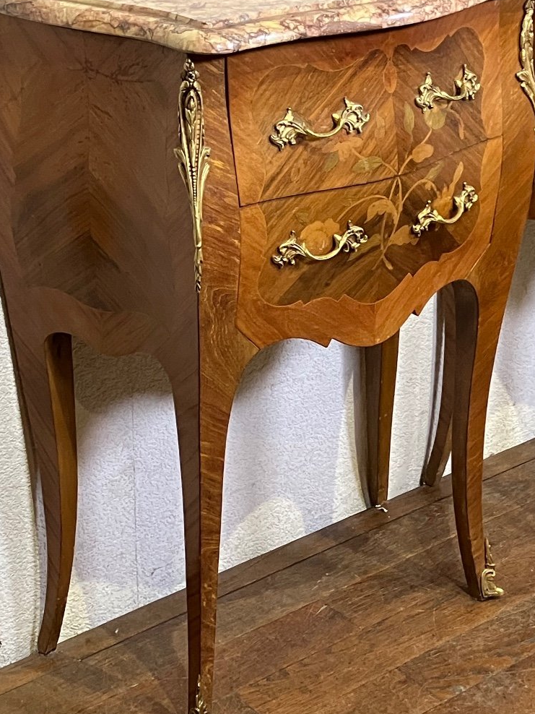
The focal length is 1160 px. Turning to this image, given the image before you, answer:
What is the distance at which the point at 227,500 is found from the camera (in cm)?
169

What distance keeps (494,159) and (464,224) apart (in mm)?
80

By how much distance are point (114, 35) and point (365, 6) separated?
0.80 feet

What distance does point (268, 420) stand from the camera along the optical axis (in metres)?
1.69

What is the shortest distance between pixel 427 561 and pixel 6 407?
2.23ft

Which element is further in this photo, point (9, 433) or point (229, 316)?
point (9, 433)

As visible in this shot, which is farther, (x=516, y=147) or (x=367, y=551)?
(x=367, y=551)

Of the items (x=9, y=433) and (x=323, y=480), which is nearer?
(x=9, y=433)

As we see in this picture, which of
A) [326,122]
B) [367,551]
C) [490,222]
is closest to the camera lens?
[326,122]

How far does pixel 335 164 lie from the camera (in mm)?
1161

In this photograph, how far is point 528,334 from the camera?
78.6 inches

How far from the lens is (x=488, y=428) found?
78.9 inches

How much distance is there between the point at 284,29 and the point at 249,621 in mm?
852

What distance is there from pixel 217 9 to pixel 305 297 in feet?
0.98

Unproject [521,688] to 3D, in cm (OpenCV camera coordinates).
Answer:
(32, 42, 146)

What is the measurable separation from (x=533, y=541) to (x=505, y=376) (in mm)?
328

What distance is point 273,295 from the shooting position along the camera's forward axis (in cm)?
118

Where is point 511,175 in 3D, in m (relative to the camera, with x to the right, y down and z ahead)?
(0.28, -0.21, 1.34)

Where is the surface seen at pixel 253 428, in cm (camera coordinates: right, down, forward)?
(-2, 10, 167)

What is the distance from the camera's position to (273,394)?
66.1 inches

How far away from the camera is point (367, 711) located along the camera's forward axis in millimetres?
1427

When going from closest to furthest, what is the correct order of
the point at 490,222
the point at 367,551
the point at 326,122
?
1. the point at 326,122
2. the point at 490,222
3. the point at 367,551

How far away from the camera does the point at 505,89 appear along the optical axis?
1302 millimetres
